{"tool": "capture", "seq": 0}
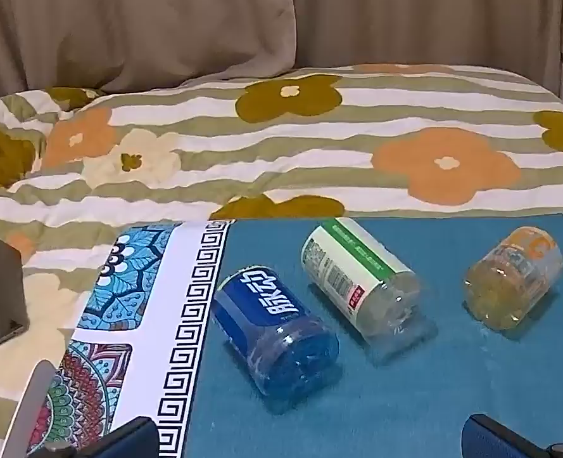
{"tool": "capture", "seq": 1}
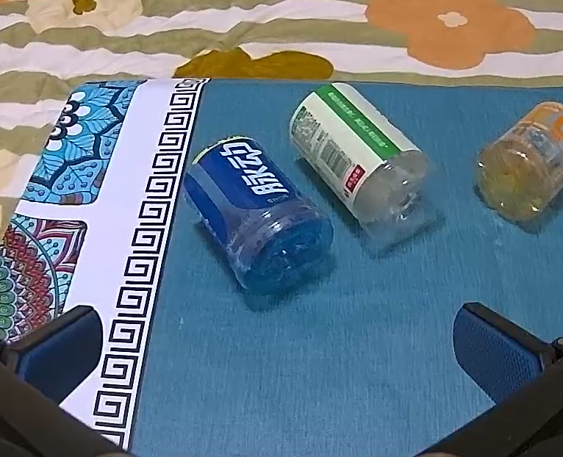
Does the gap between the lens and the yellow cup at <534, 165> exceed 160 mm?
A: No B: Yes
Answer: B
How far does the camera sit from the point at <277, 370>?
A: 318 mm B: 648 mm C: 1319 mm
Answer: A
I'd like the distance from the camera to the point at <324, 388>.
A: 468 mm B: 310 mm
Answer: B
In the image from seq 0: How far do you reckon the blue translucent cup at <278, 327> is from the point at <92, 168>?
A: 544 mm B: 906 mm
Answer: B
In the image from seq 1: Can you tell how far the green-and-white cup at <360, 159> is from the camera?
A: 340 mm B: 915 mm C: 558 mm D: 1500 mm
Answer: A
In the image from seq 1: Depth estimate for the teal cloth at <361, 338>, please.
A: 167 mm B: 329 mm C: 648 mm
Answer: B
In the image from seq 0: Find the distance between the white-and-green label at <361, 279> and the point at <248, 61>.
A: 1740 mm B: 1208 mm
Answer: B
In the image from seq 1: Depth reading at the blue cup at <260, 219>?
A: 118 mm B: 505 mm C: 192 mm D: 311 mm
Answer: D
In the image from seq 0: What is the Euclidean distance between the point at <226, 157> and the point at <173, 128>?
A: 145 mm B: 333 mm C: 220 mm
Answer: C
